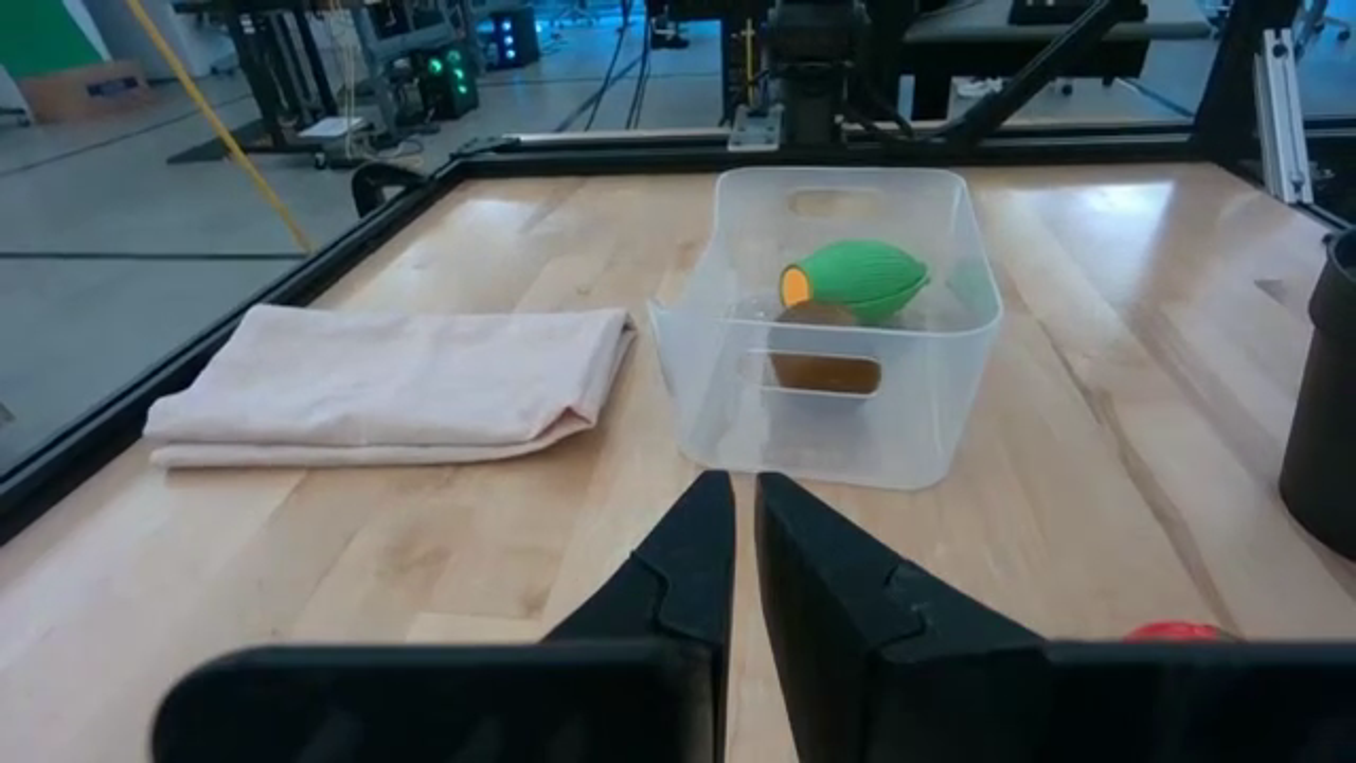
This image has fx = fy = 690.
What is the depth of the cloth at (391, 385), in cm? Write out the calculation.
True size ≈ 22.0 cm
Edge pixels: (193, 385), (611, 385)
Apparent size = 611 − 193 = 418 px
Depth = focal length × true size ÷ apparent size = 690 × 22.0 ÷ 418 = 36.3 cm
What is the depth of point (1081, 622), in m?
0.232
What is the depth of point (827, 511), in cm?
8.9
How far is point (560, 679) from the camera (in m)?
0.035
